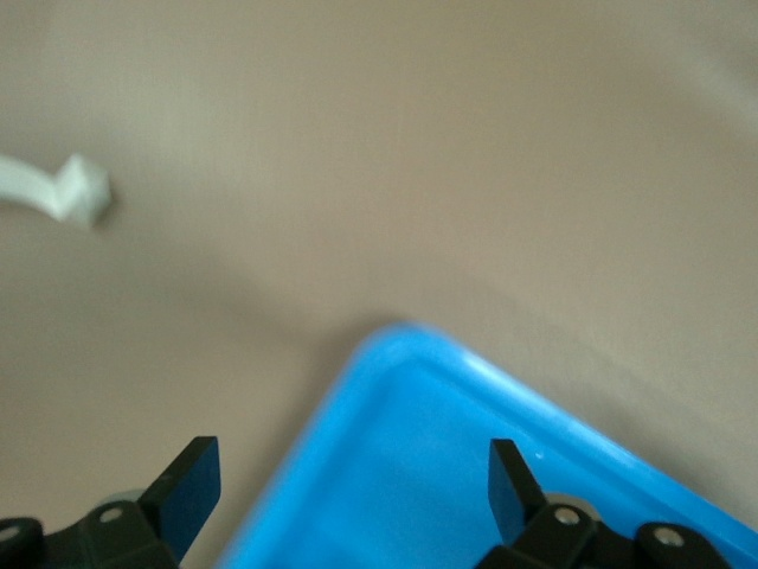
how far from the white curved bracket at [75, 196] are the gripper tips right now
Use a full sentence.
From the fingertips, the distance to the white curved bracket at [75, 196] comes to 21.2 cm.
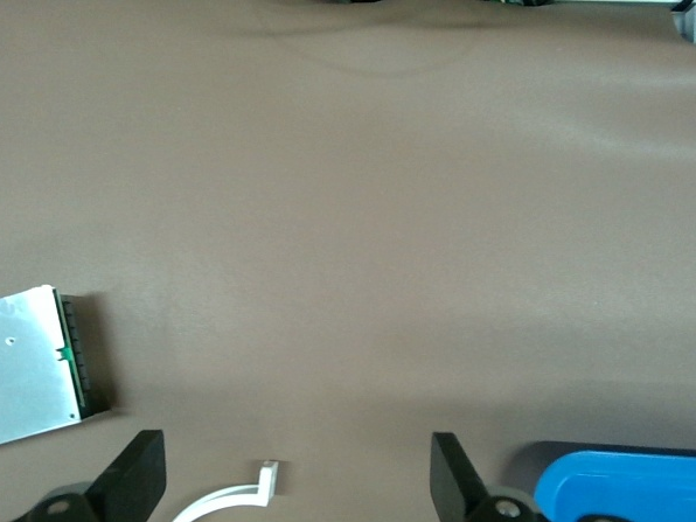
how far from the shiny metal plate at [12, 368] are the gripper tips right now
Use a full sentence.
From the fingertips, the distance to the shiny metal plate at [12, 368] comes to 25.7 cm.
